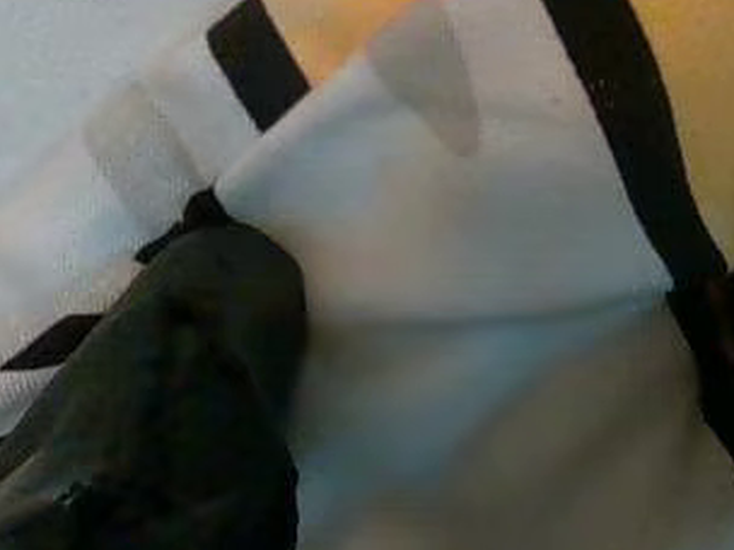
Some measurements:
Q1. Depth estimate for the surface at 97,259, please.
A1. About 3.8 inches from the camera.

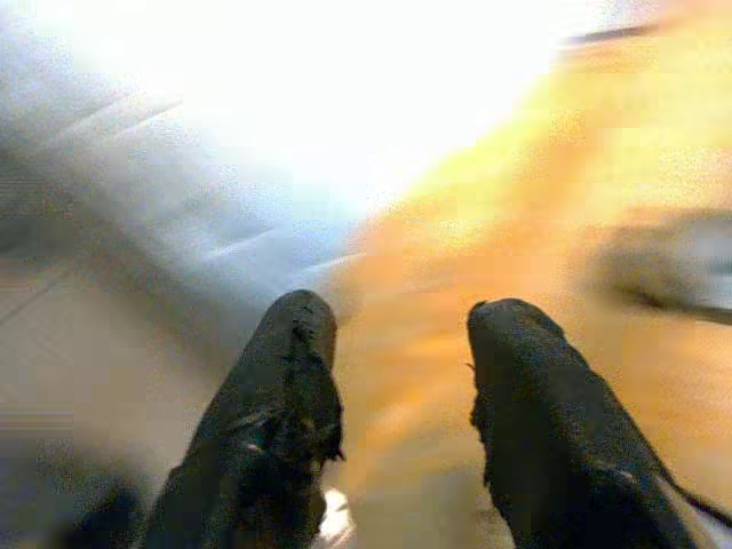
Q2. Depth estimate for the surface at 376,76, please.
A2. About 12.1 inches from the camera.

